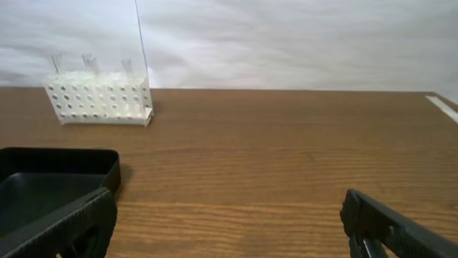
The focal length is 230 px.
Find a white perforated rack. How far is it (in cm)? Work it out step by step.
Position in the image: (104, 97)
Endpoints: (49, 97), (150, 99)
Span in pixels = √((150 - 49)² + (99 - 97)²) = 101 px
Actual span ≈ 18.6 cm
Distance = focal length × actual span / span in pixels = 230 × 18.6 / 101 = 42.4 cm
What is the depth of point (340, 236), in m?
0.270
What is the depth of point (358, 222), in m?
0.085
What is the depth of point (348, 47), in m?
0.568
